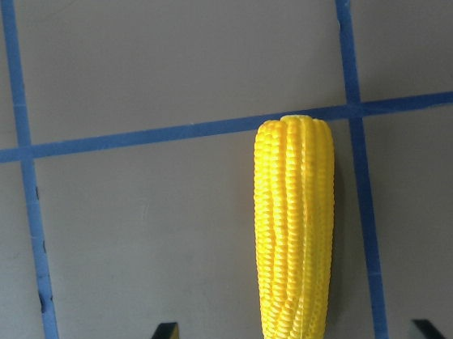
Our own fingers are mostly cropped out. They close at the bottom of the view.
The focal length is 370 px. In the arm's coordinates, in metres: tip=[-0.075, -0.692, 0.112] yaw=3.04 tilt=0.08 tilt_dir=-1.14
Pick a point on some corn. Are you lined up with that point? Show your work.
Corn: pixel (294, 163)
Where the gripper would land: (286, 285)
Offset right in the picture ≈ 0.004 m
Offset up in the picture ≈ 0.075 m
Picture right, in the arm's axes = (cos(yaw), sin(yaw)) = (cos(3.04), sin(3.04)) = (-0.995, 0.101)
Picture up, in the arm's axes = (-sin(yaw), cos(yaw)) = (-0.101, -0.995)
Move = offset right × picture right + offset up × picture up = 0.004 × (-0.995, 0.101) + 0.075 × (-0.101, -0.995) = (-0.012, -0.074) m
New position = tip + move = (-0.075, -0.692) + (-0.012, -0.074) = (-0.087, -0.766) m
Distance to move = √((-0.012)² + (-0.074)²) = 0.075 m
Lined up (within 0.02 m)? 0.075 ≥ 0.02, so no
